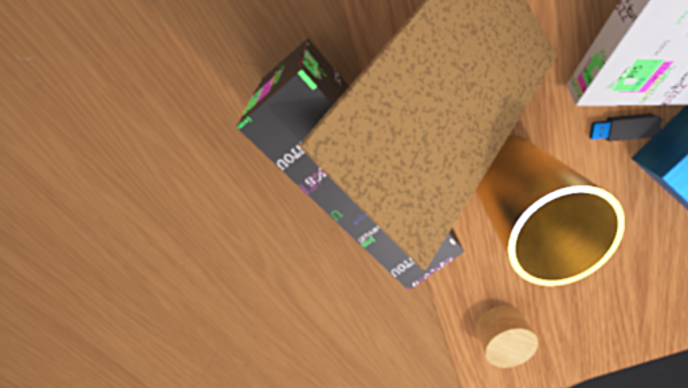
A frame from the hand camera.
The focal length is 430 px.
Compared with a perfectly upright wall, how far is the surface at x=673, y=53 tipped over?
58 deg

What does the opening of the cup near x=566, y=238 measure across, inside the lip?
5.9 cm

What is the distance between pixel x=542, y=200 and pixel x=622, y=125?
12.7 cm

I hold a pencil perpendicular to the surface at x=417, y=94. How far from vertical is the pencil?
37 deg

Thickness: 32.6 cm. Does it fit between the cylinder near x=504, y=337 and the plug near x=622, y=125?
nope

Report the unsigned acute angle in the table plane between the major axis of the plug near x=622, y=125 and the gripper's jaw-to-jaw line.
2 deg

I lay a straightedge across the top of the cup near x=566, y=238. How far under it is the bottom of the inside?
8.2 cm

